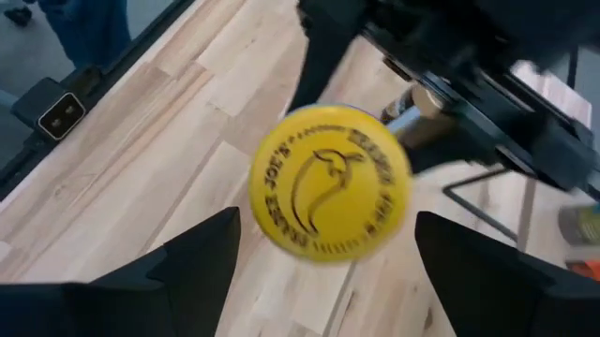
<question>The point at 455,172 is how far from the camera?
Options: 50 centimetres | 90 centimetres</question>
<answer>50 centimetres</answer>
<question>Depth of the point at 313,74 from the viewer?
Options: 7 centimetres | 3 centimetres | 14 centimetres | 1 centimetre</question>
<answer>14 centimetres</answer>
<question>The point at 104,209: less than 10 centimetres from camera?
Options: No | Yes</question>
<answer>No</answer>
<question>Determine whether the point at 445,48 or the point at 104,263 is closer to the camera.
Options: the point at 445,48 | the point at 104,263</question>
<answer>the point at 445,48</answer>
